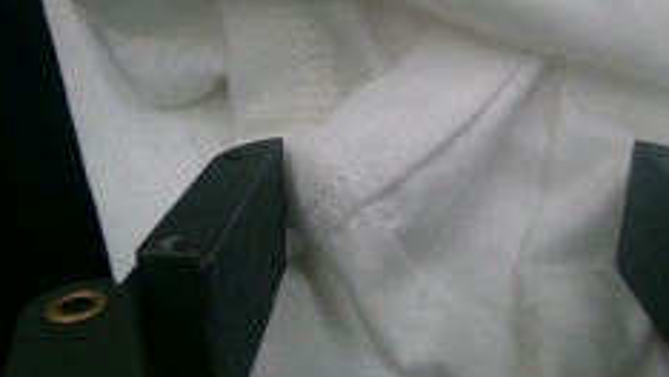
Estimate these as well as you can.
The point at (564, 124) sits 3.6 inches from the camera.
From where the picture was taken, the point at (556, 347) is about 3.2 inches away.
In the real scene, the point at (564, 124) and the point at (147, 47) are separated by 2.6 inches, point to point.
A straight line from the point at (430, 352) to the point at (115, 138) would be 2.3 inches long.
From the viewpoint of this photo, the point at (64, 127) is 12.1 inches away.
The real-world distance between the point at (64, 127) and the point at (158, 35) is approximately 9.1 inches.
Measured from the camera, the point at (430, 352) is 3.3 inches away.
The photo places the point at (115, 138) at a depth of 4.0 inches.
